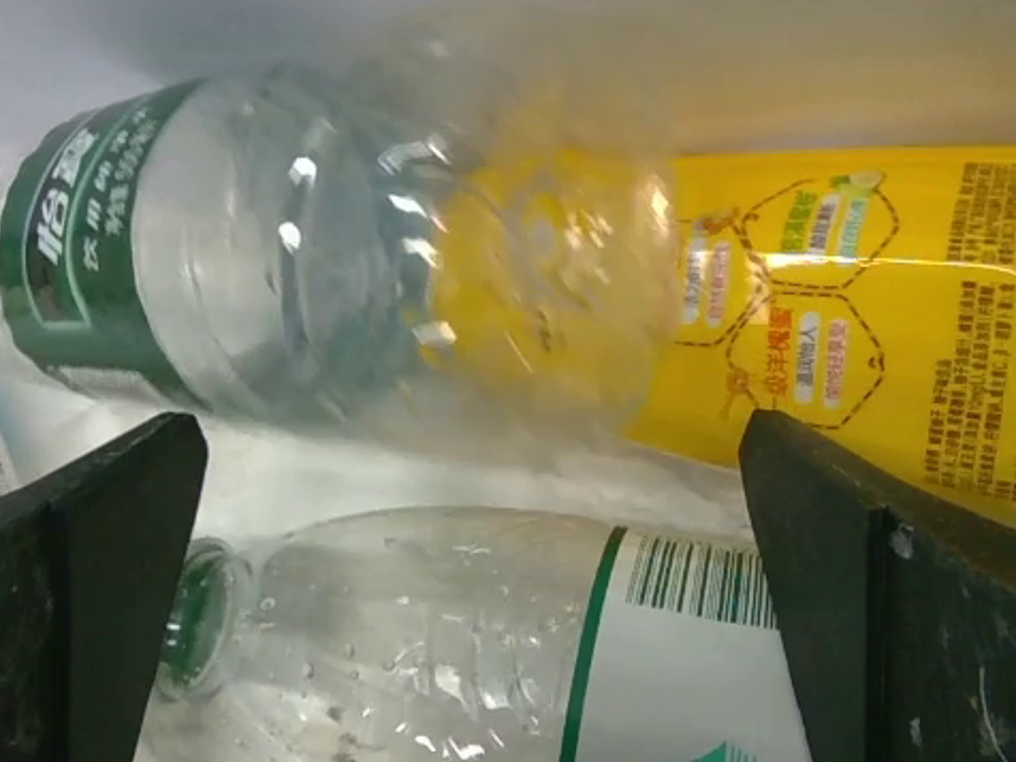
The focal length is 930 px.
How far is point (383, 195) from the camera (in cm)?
16.0
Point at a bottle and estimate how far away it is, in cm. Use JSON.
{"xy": [445, 662], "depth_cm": 19.9}
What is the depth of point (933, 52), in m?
0.142
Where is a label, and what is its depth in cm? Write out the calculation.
Pixel: (67, 280)
Edge pixels: (96, 393), (98, 109)
Size in pixels = √((98 - 96)² + (393 - 109)²) = 284 px
Actual size ≈ 5.2 cm
Distance from the camera = focal length · actual size / size in pixels = 930 · 5.2 / 284 = 17.0 cm
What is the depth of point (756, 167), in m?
0.160
